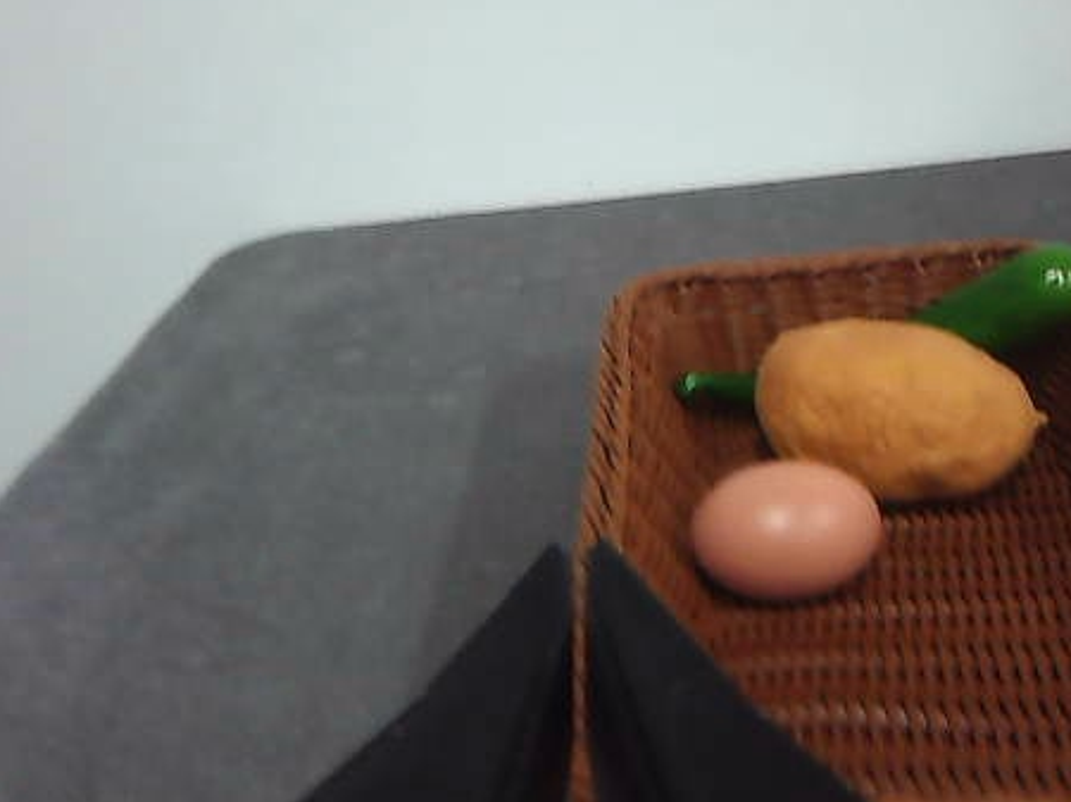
Query: Sweeping a vertical line from the image's left edge toward its right, would it reach the egg at (786,529) before the green pepper at (1050,284)?
Result: Yes
Query: To move the egg at (786,529) to the centre of the picture, should it be slid right or left?
Result: Left
